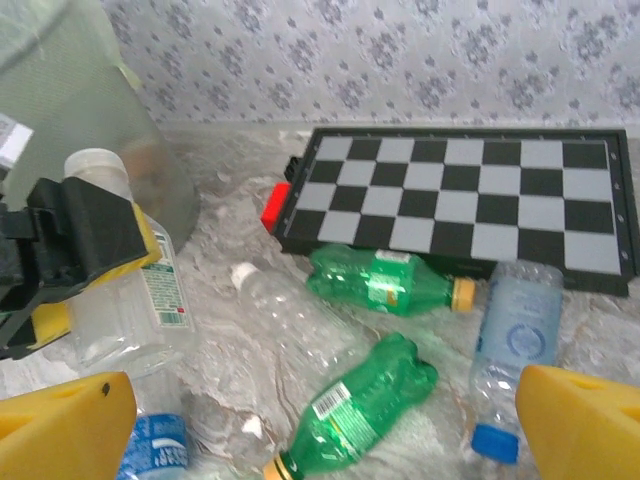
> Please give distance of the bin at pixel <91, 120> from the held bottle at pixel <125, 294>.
22.9 cm.
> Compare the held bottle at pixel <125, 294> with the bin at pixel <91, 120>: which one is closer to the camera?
The held bottle.
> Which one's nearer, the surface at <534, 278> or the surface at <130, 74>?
The surface at <534, 278>.
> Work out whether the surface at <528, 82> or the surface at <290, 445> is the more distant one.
The surface at <528, 82>.
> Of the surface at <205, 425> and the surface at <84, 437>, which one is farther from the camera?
The surface at <205, 425>.
